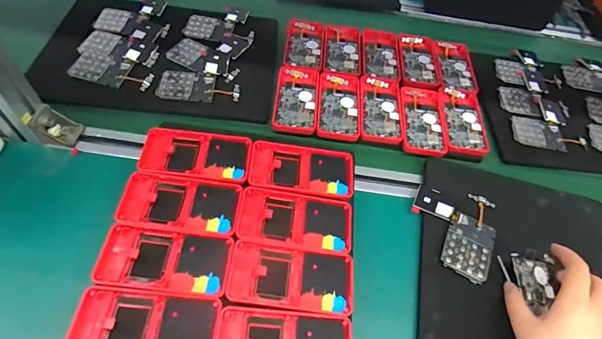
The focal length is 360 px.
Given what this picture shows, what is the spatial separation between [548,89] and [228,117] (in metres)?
0.56

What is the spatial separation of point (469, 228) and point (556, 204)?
0.14 metres

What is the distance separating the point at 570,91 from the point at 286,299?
630mm

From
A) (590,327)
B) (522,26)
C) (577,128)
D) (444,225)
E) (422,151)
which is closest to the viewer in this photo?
(590,327)

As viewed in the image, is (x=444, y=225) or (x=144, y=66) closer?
(x=444, y=225)

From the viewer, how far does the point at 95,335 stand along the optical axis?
31.2cm

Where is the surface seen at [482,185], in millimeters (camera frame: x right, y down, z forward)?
(246, 21, 487)

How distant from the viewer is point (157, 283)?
339 mm

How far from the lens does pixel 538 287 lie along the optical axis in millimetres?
400

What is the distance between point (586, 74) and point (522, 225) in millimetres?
407

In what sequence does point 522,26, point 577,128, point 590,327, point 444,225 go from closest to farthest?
point 590,327, point 444,225, point 577,128, point 522,26

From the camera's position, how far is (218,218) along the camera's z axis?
0.38 m

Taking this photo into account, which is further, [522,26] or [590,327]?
[522,26]

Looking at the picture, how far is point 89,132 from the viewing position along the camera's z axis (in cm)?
48.3

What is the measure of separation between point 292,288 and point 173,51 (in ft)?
1.40

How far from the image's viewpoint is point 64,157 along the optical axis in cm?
44.3

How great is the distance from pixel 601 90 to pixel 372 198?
0.52m

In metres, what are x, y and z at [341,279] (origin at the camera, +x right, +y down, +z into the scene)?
(0.041, 0.111, 0.363)

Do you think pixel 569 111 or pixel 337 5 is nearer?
pixel 569 111

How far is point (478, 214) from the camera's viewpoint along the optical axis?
0.46 metres

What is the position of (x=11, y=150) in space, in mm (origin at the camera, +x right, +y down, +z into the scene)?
(-359, -23, 444)

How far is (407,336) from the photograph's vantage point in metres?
0.36

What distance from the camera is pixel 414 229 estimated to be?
43.9 centimetres
